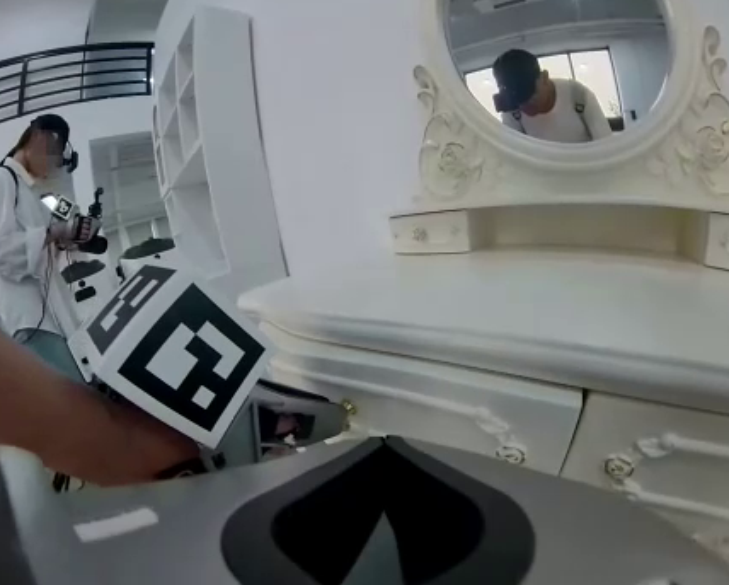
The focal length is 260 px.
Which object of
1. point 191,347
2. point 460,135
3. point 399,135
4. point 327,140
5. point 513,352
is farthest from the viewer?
point 327,140

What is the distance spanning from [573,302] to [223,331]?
10.25 inches

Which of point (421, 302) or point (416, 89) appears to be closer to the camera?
point (421, 302)

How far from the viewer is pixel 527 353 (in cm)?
14.2

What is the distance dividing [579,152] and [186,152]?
1.382 m

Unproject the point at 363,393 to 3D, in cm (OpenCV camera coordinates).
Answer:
(-0.2, 9.8, 24.1)

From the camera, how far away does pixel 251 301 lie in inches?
15.85

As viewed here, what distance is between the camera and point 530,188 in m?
0.409

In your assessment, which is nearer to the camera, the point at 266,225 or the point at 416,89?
the point at 416,89

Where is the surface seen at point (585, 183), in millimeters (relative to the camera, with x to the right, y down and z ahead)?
(375, -200, 341)

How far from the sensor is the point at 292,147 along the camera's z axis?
854 millimetres

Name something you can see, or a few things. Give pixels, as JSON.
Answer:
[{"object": "person", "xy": [31, 241]}]

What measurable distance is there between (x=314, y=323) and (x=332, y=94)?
2.367 feet

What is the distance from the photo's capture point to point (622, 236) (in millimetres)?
310

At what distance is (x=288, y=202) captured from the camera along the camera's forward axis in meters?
0.961

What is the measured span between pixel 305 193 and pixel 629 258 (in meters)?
0.896

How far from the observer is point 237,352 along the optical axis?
0.124 meters

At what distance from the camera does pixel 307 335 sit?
0.928 feet
